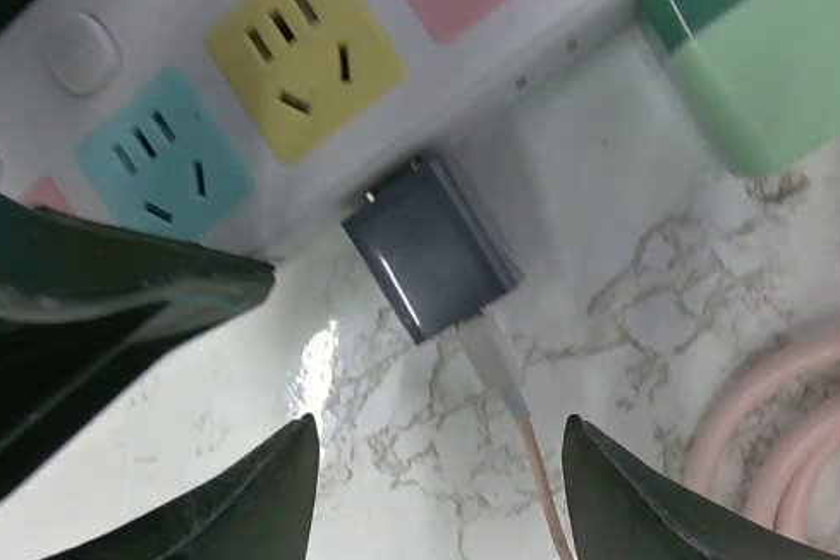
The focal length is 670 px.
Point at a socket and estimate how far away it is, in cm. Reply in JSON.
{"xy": [303, 50], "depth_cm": 14.2}
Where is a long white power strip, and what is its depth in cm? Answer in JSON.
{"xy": [206, 85], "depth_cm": 14.6}
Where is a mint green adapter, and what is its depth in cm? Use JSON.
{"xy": [791, 31], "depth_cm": 12.4}
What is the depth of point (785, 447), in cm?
16.7
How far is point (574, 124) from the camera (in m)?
0.164
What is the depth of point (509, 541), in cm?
18.7
